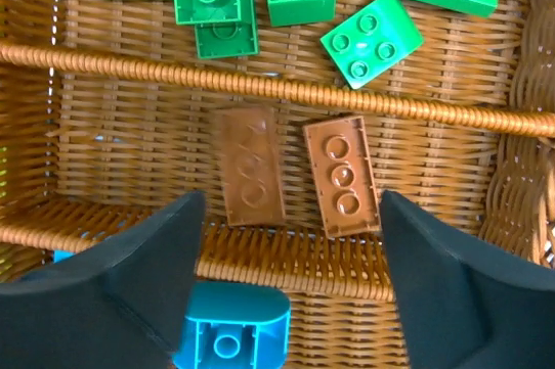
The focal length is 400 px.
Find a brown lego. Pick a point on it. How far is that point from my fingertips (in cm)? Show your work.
Where the fingertips would meet: at (290, 199), depth ≈ 14.9 cm
Brown lego: at (337, 143), depth ≈ 22.0 cm
Ahead = object depth − fingertip depth = 22.0 − 14.9 = 7.1 cm
Right of the fingertips ≈ 2.4 cm
Down from the fingertips ≈ -2.0 cm
Total distance = √(ahead² + right² + down²) = √(7.1² + 2.4² + (-2.0)²) = 7.8 cm
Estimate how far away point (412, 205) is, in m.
0.124
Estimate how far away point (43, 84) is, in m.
0.210
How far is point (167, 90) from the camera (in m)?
0.227
